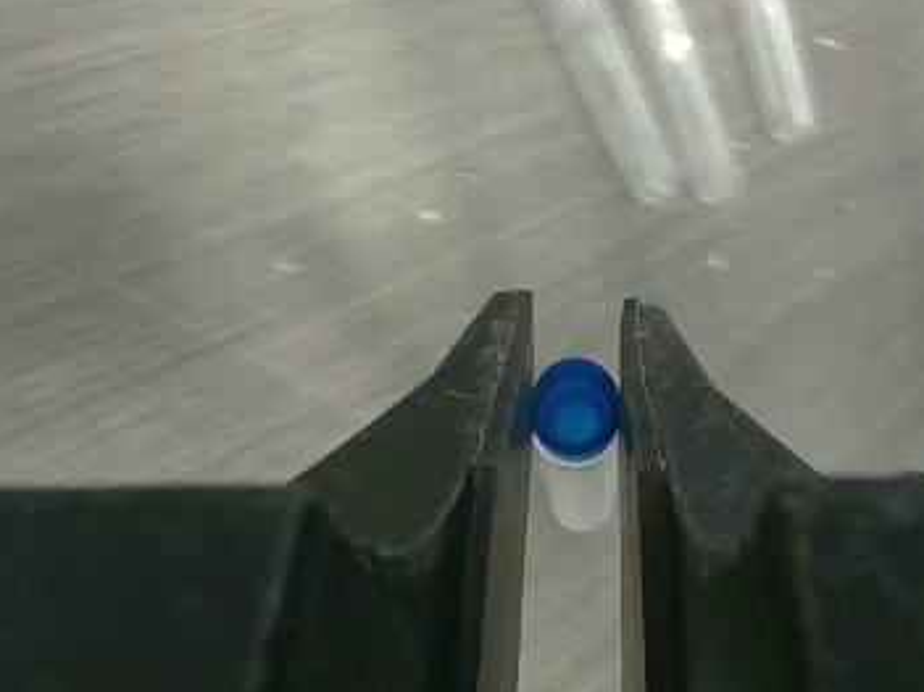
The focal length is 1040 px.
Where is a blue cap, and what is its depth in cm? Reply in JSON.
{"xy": [577, 406], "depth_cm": 14.7}
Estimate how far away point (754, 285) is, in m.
0.30
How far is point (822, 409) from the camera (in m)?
0.33
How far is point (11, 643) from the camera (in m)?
0.03
